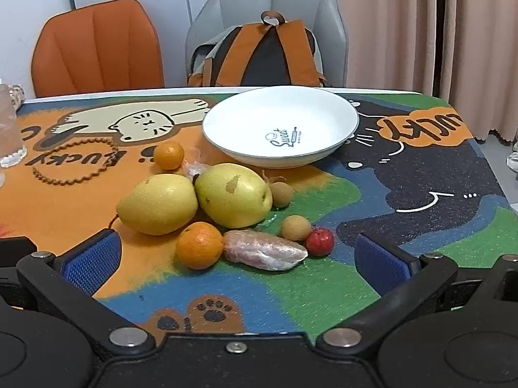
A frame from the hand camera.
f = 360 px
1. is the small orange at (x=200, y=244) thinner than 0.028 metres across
No.
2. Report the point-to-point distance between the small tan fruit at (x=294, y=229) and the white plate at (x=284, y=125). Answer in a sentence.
A string stretched from the small tan fruit at (x=294, y=229) to the white plate at (x=284, y=125) would measure 0.229 metres.
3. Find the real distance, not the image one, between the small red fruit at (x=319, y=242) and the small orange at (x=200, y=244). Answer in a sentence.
The small orange at (x=200, y=244) lies at a distance from the small red fruit at (x=319, y=242) of about 0.106 metres.
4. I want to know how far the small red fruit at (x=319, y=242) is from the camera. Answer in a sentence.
The small red fruit at (x=319, y=242) lies at roughly 0.314 metres from the camera.
